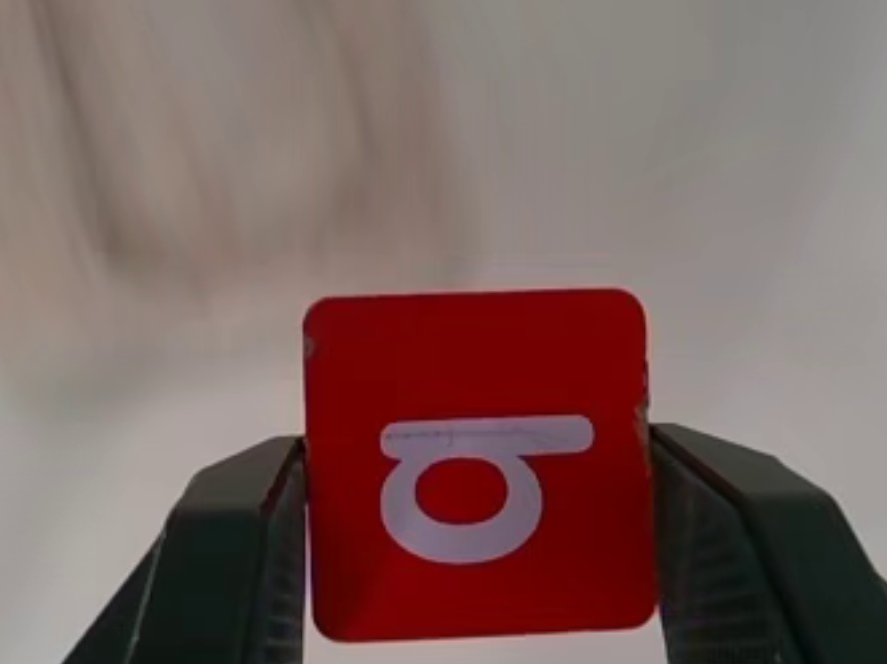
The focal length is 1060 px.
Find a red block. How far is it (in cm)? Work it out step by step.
Position in the image: (478, 421)
Edge pixels: (470, 295), (487, 632)
Size in pixels = √((487 - 470)² + (632 - 295)²) = 337 px
True size ≈ 3.0 cm
Depth = focal length · true size / size in pixels = 1060 · 3.0 / 337 = 9.4 cm
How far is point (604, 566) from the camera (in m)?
0.095
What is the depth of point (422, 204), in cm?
14.1
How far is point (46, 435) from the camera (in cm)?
13.4
